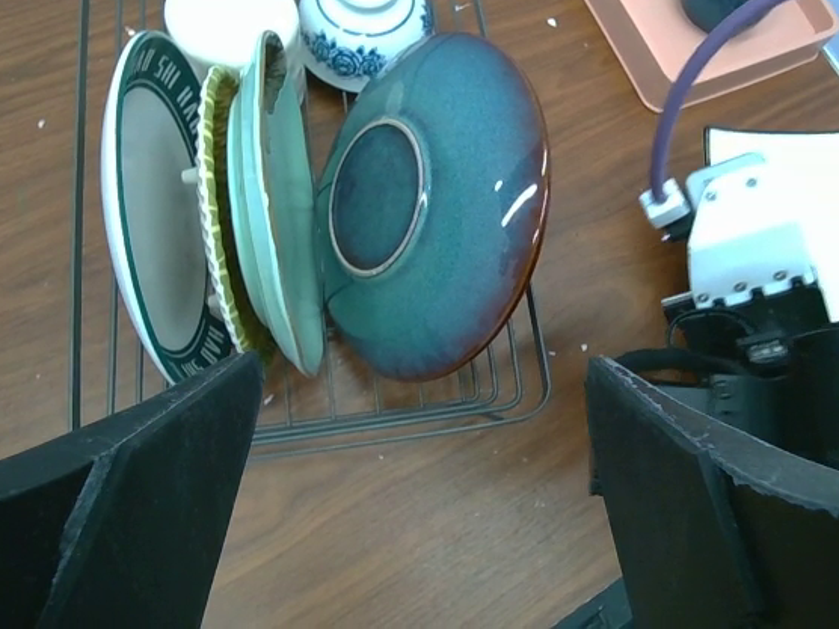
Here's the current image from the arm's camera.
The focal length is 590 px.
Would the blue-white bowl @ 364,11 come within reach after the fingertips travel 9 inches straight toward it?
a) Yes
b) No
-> b)
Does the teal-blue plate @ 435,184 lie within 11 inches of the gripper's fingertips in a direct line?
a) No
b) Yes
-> b)
